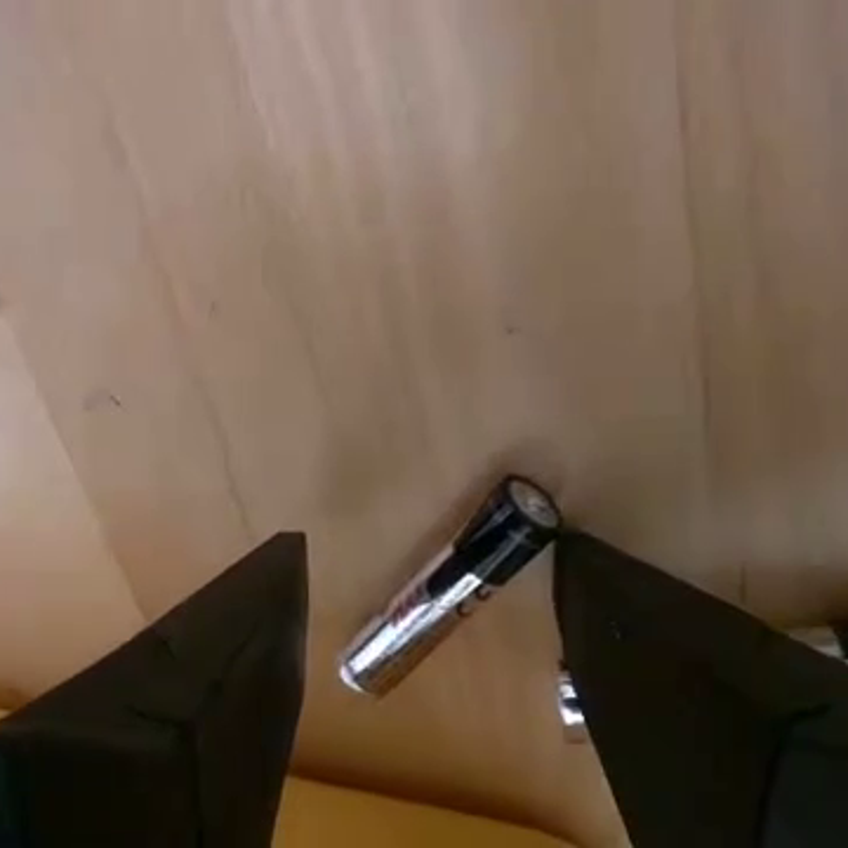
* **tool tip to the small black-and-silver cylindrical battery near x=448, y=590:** 0.7 centimetres
